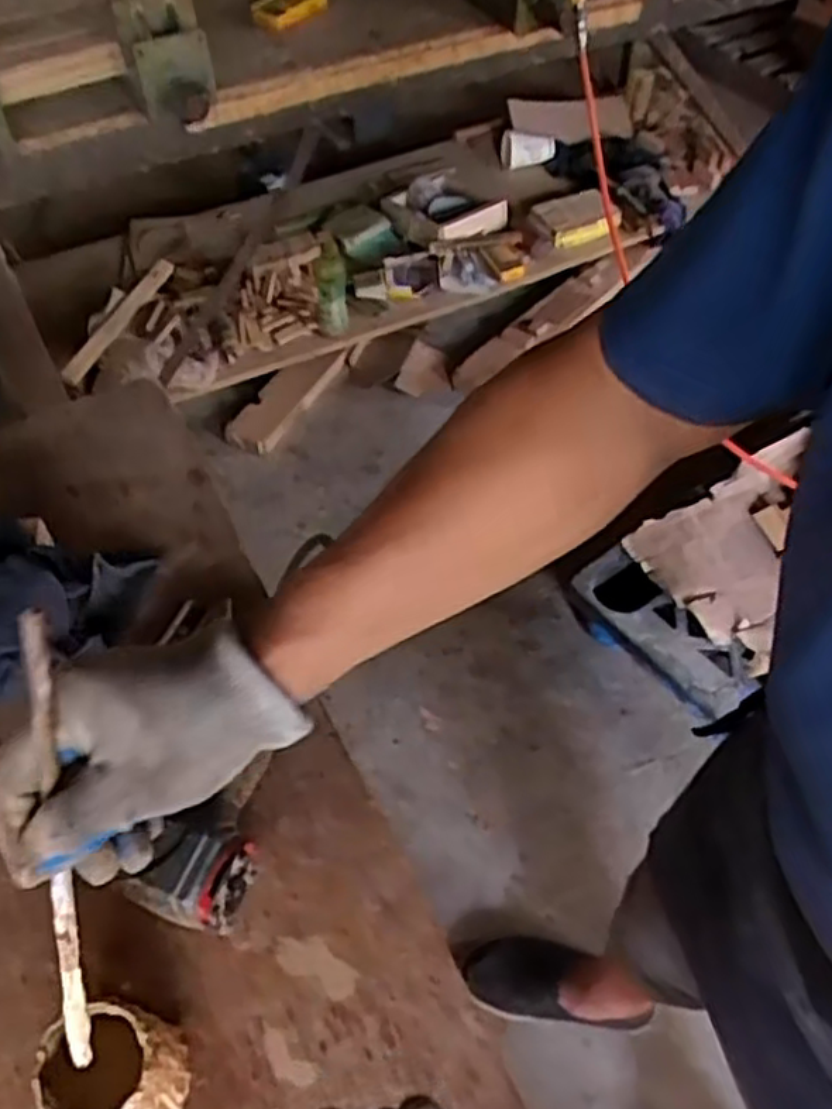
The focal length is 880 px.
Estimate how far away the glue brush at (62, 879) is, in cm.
40.3
